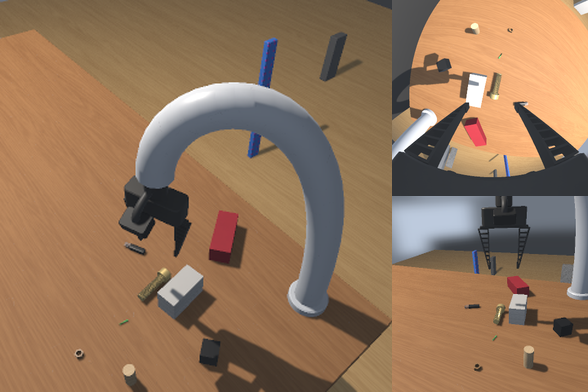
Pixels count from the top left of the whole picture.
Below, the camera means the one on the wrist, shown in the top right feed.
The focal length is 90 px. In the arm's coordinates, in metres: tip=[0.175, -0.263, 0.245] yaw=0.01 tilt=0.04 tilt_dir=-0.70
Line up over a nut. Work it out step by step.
Nut: pixel (511, 28)
Spot straight below the gripper: (490, 84)
Error right in the picture ≈ 0.074 m
Error up in the picture ≈ 0.208 m
Picture right, in the arm's axes = (cos(yaw), sin(yaw)) = (cos(0.01), sin(0.01)) = (1.000, 0.010)
Picture up, in the arm's axes = (-sin(yaw), cos(yaw)) = (-0.010, 1.000)
Move = error right × picture right + error up × picture up = 0.074 × (1.000, 0.010) + 0.208 × (-0.010, 1.000) = (0.072, 0.209) m
New position = tip + move = (0.175, -0.263) + (0.072, 0.209) = (0.247, -0.054) m
Distance to move = √(0.072² + 0.209²) = 0.221 m
Already lined up (within 0.02 m)? 0.221 ≥ 0.02, so no
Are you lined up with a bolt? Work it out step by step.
Bolt: pixel (497, 83)
Spot straight below the gripper: (490, 84)
Error right in the picture ≈ 0.023 m
Error up in the picture ≈ 0.009 m
Picture right, in the arm's axes = (cos(yaw), sin(yaw)) = (cos(0.01), sin(0.01)) = (1.000, 0.010)
Picture up, in the arm's axes = (-sin(yaw), cos(yaw)) = (-0.010, 1.000)
Move = error right × picture right + error up × picture up = 0.023 × (1.000, 0.010) + 0.009 × (-0.010, 1.000) = (0.023, 0.009) m
New position = tip + move = (0.175, -0.263) + (0.023, 0.009) = (0.198, -0.254) m
Distance to move = √(0.023² + 0.009²) = 0.025 m
Lined up (within 0.02 m)? 0.025 ≥ 0.02, so no
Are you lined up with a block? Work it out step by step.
Block: pixel (476, 89)
Spot straight below the gripper: (490, 84)
Error right in the picture ≈ -0.044 m
Error up in the picture ≈ -0.004 m
Picture right, in the arm's axes = (cos(yaw), sin(yaw)) = (cos(0.01), sin(0.01)) = (1.000, 0.010)
Picture up, in the arm's axes = (-sin(yaw), cos(yaw)) = (-0.010, 1.000)
Move = error right × picture right + error up × picture up = -0.044 × (1.000, 0.010) + (-0.004) × (-0.010, 1.000) = (-0.044, -0.004) m
New position = tip + move = (0.175, -0.263) + (-0.044, -0.004) = (0.131, -0.267) m
Distance to move = √((-0.044)² + (-0.004)²) = 0.044 m
Lined up (within 0.02 m)? 0.044 ≥ 0.02, so no
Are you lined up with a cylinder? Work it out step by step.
Cylinder: pixel (475, 28)
Spot straight below the gripper: (490, 84)
Error right in the picture ≈ -0.044 m
Error up in the picture ≈ 0.184 m
Picture right, in the arm's axes = (cos(yaw), sin(yaw)) = (cos(0.01), sin(0.01)) = (1.000, 0.010)
Picture up, in the arm's axes = (-sin(yaw), cos(yaw)) = (-0.010, 1.000)
Move = error right × picture right + error up × picture up = -0.044 × (1.000, 0.010) + 0.184 × (-0.010, 1.000) = (-0.046, 0.184) m
New position = tip + move = (0.175, -0.263) + (-0.046, 0.184) = (0.129, -0.079) m
Distance to move = √((-0.046)² + 0.184²) = 0.190 m
Lined up (within 0.02 m)? 0.190 ≥ 0.02, so no
